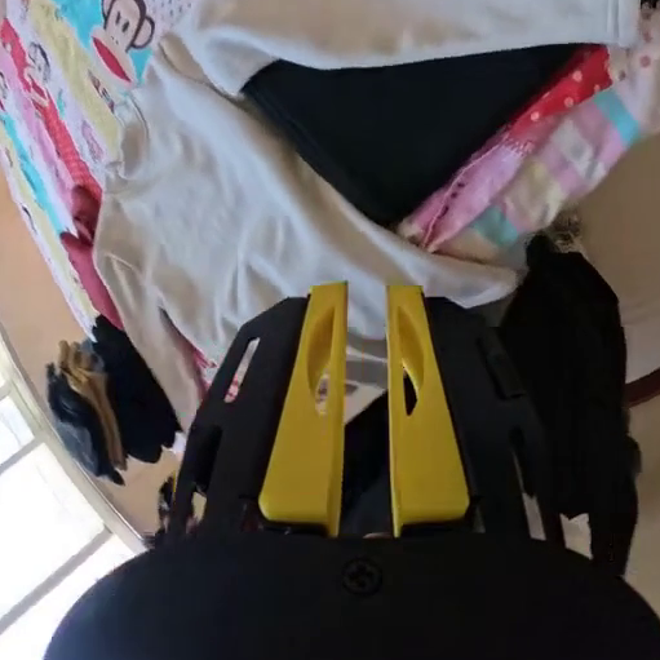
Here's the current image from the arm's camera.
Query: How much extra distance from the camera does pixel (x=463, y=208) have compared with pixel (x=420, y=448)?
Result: 19.5 centimetres
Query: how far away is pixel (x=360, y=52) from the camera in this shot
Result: 22.1 centimetres
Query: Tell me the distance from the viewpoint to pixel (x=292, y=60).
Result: 24.7 centimetres
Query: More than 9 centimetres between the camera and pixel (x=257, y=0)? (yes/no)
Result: yes
